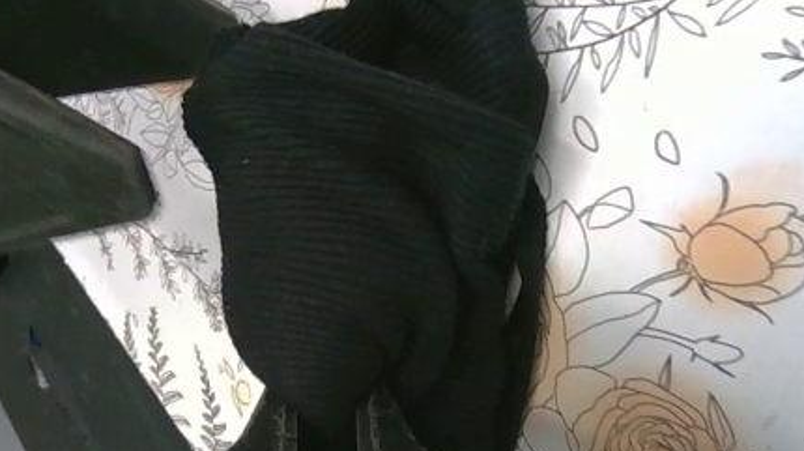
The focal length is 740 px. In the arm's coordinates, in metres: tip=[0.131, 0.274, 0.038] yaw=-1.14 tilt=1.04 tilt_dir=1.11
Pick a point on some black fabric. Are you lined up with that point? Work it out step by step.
Black fabric: at (363, 131)
Spot straight below the gripper: (428, 375)
Error right in the picture ~ 0.014 m, ignoring height (the point only appears left of the landing spot because of the viewpoint)
Error up in the picture ~ 0.052 m
Picture right, in the arm's axes = (cos(yaw), sin(yaw)) = (cos(-1.14), sin(-1.14)) = (0.418, -0.909)
Picture up, in the arm's axes = (-sin(yaw), cos(yaw)) = (0.909, 0.418)
Move = error right * picture right + error up * picture up = 0.014 * (0.418, -0.909) + 0.052 * (0.909, 0.418) = (0.053, 0.009) m
New position = tip + move = (0.131, 0.274) + (0.053, 0.009) = (0.184, 0.283) m
Length of the move = sqrt(0.053**2 + 0.009**2) = 0.054 m
Lined up (within 0.02 m)? 0.054 >= 0.02, so no
